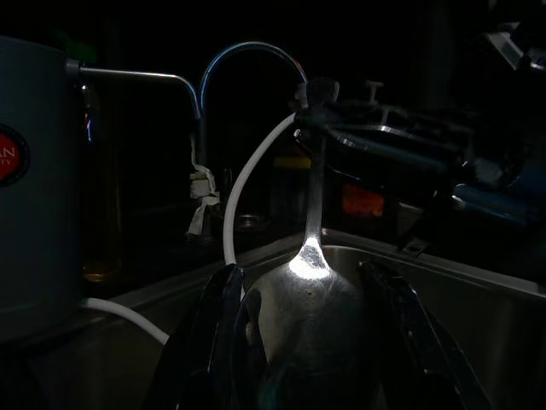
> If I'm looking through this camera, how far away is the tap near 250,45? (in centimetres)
Close to 46.1 cm.
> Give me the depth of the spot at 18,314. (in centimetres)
Roughly 26.2 cm from the viewpoint.
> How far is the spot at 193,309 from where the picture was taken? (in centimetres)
I'd say 8.3 cm.
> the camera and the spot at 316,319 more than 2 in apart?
Yes
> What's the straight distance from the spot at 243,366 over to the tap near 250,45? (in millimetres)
roughly 450 mm
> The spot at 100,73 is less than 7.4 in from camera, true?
No
